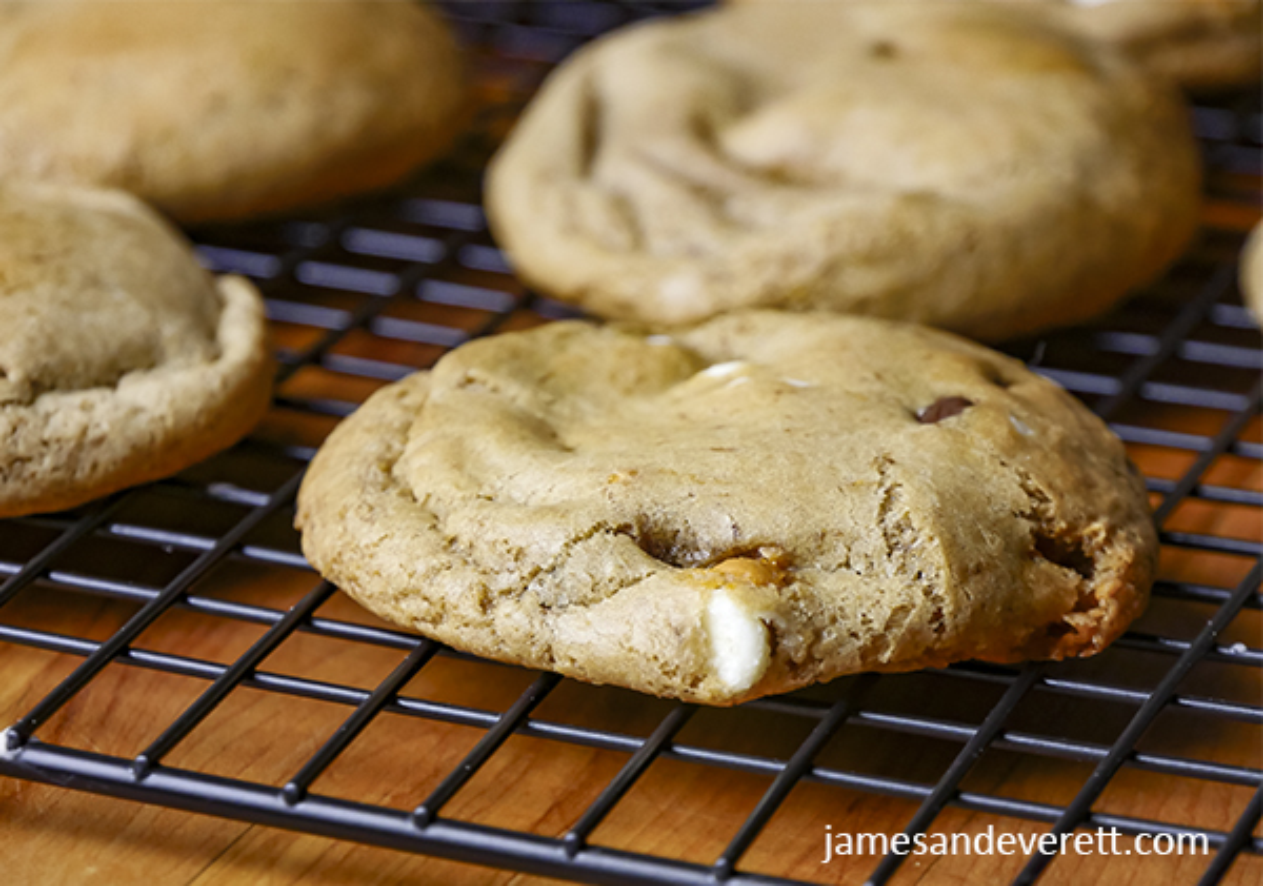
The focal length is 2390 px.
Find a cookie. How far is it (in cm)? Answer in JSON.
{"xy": [733, 508], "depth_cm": 22.9}
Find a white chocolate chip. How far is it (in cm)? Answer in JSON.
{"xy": [735, 642], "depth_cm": 21.9}
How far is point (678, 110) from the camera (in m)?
0.311
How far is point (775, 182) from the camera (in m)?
0.304
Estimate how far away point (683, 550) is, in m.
0.229
